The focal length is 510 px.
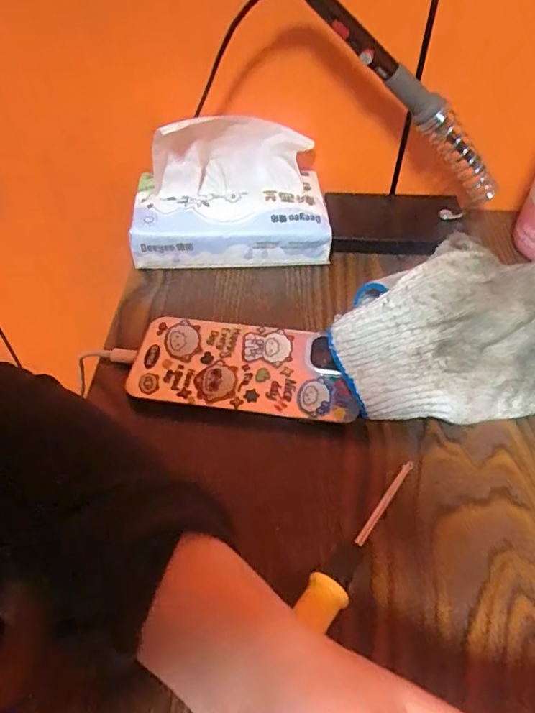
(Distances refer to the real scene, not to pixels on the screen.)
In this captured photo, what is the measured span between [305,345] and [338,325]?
3.8 cm

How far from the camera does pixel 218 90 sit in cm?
34.7

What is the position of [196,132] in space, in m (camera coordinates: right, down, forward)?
(-0.049, -0.156, 0.353)

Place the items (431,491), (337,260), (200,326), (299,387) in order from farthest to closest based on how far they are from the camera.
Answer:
(337,260), (200,326), (299,387), (431,491)

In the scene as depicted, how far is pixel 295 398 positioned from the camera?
306 mm

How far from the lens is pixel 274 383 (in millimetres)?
312

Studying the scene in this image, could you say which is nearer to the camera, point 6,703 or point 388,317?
point 6,703

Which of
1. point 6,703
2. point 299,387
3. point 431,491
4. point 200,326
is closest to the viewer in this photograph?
point 6,703

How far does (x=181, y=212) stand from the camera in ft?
1.225

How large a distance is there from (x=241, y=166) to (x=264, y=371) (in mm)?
162

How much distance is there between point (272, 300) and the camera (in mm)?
378

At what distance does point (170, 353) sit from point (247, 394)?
6.0 cm

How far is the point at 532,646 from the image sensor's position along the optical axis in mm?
230

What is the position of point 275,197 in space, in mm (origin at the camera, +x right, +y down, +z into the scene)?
(6, -117, 373)

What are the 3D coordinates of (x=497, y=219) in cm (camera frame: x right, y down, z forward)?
(19.9, -11.9, 43.9)

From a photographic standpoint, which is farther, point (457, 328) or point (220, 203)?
point (220, 203)

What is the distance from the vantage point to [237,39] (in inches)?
12.24

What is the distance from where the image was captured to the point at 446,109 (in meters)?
0.342

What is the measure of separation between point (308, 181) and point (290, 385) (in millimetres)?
174

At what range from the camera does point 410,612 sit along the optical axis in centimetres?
23.9

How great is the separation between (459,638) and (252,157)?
33.4 centimetres

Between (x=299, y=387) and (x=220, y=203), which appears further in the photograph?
(x=220, y=203)

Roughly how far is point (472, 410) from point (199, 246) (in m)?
0.219
